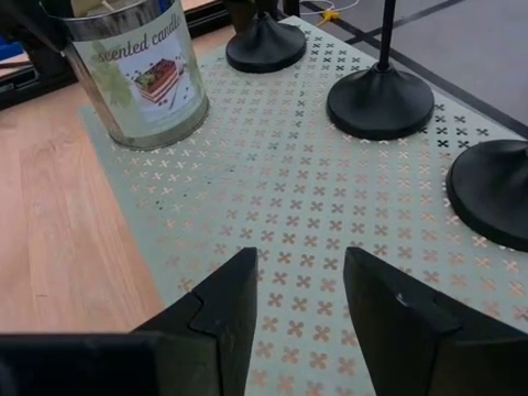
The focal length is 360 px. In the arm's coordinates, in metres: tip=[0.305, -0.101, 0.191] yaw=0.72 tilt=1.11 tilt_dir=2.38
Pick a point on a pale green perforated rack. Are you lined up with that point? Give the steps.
Pale green perforated rack: at (274, 188)
Where the gripper would land, going straight down: (312, 345)
Gap right in the image ≈ -0.014 m
Gap up in the image ≈ 0.088 m
Image right, in the arm's axes = (cos(yaw), sin(yaw)) = (cos(0.72), sin(0.72)) = (0.752, 0.659)
Image up, in the arm's axes = (-sin(yaw), cos(yaw)) = (-0.659, 0.752)
Move = gap right × image right + gap up × image up = -0.014 × (0.752, 0.659) + 0.088 × (-0.659, 0.752) = (-0.069, 0.057) m
Target = tip + move = (0.305, -0.101) + (-0.069, 0.057) = (0.236, -0.044) m
Distance to move = √((-0.069)² + 0.057²) = 0.089 m
Lined up (within 0.02 m)? 0.089 ≥ 0.02, so no
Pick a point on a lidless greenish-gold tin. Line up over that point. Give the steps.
Lidless greenish-gold tin: at (136, 72)
Where the gripper would land, going straight down: (312, 345)
Gap right in the image ≈ -0.083 m
Gap up in the image ≈ 0.129 m
Image right, in the arm's axes = (cos(yaw), sin(yaw)) = (cos(0.72), sin(0.72)) = (0.752, 0.659)
Image up, in the arm's axes = (-sin(yaw), cos(yaw)) = (-0.659, 0.752)
Move = gap right × image right + gap up × image up = -0.083 × (0.752, 0.659) + 0.129 × (-0.659, 0.752) = (-0.147, 0.042) m
Target = tip + move = (0.305, -0.101) + (-0.147, 0.042) = (0.158, -0.059) m
Distance to move = √((-0.147)² + 0.042²) = 0.153 m
Lined up before the move (within 0.02 m)? 0.153 ≥ 0.02, so no
